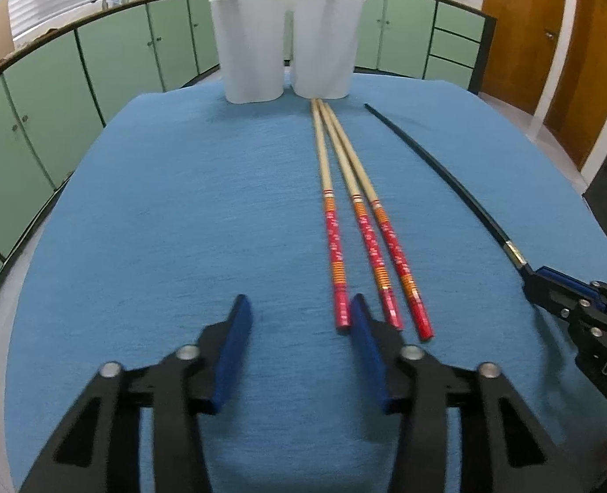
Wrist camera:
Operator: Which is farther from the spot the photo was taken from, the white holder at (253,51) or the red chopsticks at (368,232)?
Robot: the white holder
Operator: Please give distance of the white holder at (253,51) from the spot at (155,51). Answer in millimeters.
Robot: About 1593 millimeters, straight-line.
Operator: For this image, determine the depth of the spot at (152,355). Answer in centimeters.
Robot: I'd say 10.6 centimeters.
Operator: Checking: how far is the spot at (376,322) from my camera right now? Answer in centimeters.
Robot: Roughly 9.6 centimeters.
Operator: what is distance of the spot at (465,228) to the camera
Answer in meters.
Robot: It's roughly 0.153 meters from the lens.
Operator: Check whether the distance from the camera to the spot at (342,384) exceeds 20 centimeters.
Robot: nope
